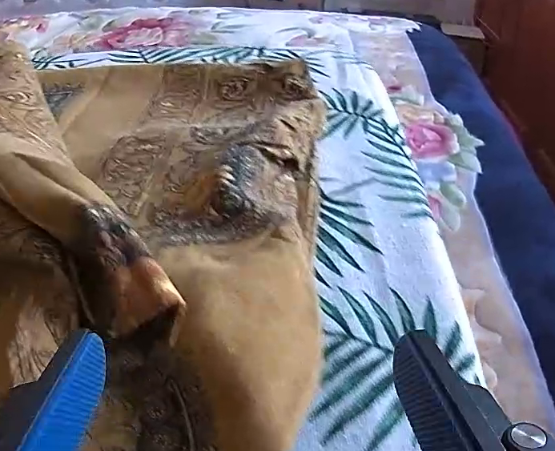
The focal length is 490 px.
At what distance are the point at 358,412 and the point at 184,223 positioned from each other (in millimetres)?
116

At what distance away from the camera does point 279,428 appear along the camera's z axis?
14.3 centimetres

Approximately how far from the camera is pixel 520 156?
77.6 cm

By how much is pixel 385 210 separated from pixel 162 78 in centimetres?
19.7

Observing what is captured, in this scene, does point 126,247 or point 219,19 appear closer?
point 126,247

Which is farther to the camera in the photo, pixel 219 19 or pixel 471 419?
pixel 219 19

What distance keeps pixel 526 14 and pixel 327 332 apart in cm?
168.4

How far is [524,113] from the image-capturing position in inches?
60.36

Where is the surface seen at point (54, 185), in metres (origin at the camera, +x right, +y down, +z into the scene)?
(-0.090, -0.016, 0.185)

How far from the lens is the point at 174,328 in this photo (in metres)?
0.168

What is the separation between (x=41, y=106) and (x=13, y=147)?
0.096 metres

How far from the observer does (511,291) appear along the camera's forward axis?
53.9 cm

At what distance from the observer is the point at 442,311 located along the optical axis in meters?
0.209

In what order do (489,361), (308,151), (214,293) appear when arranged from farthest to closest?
1. (489,361)
2. (308,151)
3. (214,293)

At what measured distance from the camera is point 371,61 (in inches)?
41.86

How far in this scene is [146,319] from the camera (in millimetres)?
164

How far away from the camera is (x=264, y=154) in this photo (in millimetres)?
260

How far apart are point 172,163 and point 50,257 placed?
0.111m

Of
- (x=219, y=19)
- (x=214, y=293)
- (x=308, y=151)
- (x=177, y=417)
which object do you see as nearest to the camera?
(x=177, y=417)

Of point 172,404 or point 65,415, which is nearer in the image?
point 65,415

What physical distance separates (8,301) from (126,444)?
77 mm

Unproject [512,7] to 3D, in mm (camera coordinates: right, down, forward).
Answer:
(871, -786, 1546)

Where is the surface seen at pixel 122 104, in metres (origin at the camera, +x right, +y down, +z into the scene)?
(-0.107, -0.084, 0.325)
